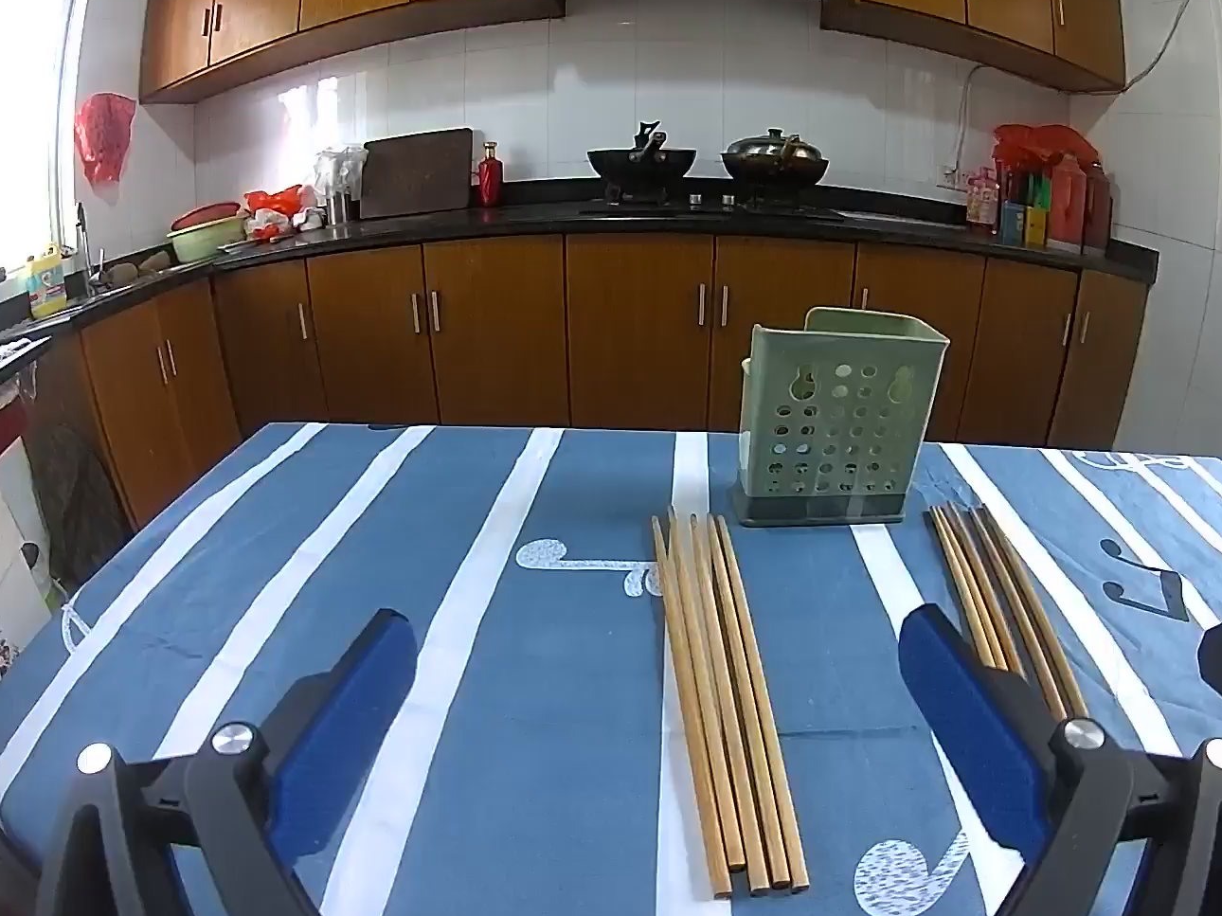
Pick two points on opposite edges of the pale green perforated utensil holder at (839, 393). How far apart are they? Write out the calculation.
Physical size: about 15.7 cm
Edges: (832, 523), (849, 310)
Size in the image = sqrt((849 - 832)^2 + (523 - 310)^2) = 214 px
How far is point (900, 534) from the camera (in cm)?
40.3
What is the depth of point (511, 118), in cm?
173.2
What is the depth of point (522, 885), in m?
0.176
